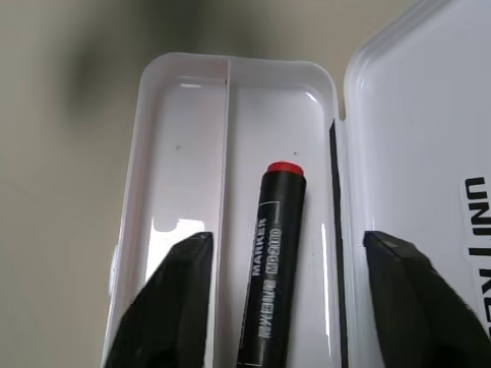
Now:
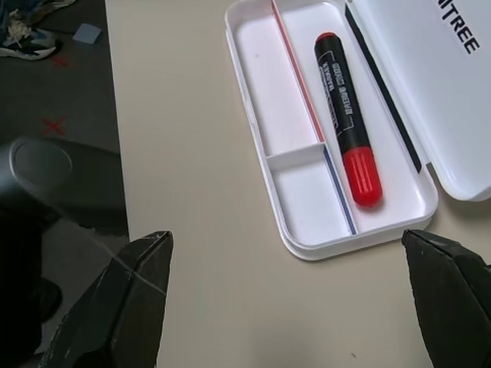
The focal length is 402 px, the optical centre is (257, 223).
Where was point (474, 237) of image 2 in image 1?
out of view
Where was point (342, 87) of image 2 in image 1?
[270, 280]
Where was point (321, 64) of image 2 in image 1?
[259, 217]
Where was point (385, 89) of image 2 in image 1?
[343, 297]
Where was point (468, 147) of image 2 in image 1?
out of view
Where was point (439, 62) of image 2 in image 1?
hidden
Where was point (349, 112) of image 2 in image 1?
[264, 333]
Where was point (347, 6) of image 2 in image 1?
[334, 124]
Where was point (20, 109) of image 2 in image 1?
out of view
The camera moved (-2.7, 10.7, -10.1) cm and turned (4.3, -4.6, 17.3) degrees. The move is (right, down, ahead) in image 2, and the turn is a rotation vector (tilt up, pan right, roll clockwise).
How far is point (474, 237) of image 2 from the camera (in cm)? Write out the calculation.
Match in image 1: out of view, so can't triangulate
Estimated depth ≈ 21.1 cm
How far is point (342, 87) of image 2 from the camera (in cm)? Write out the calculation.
Match in image 1: (270, 280)
Lens distortion: small
With the camera's turn undone = (270, 280) rotated by (-4.3, 4.6, -17.3) degrees = (324, 300)
Parallax in y = 300 − 87 = 213 px
Pixels from centre = 300 − 223 = 77 px
Depth = (focal length × move down − pixels from centre × move ahead) ÷ parallax = (402 × 10.7 − 77 × (-10.1)) ÷ 213 = (4301.4 − (-777.7)) ÷ 213 = 5079.1 ÷ 213 = 23.8 cm
